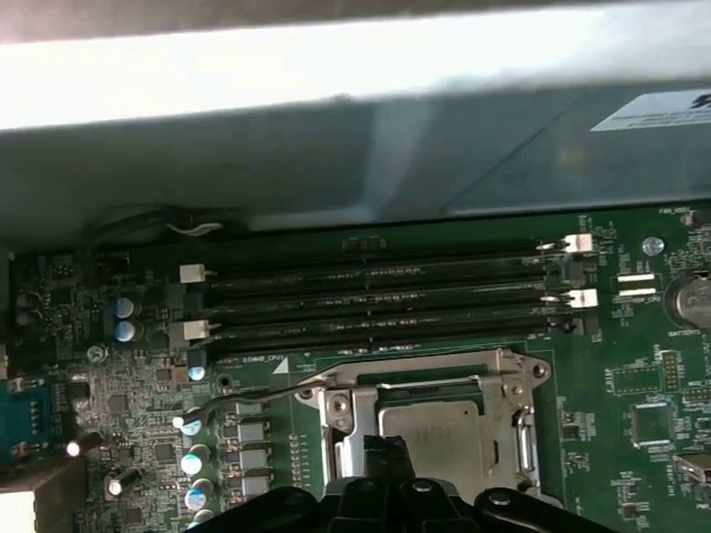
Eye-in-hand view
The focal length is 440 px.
The cpu cover at column 507, row 372 is at a depth of 17 cm.
From where the picture was taken, the surface at column 691, row 83 is about 6 cm away.
Looking through the camera, the surface at column 638, row 436 is about 18 cm away.
From the lens, the surface at column 707, row 385 is about 18 cm away.
The image puts the surface at column 207, row 434 at a depth of 17 cm.
The cpu cover at column 507, row 372 and the surface at column 707, row 385 sit about 9 cm from each other.
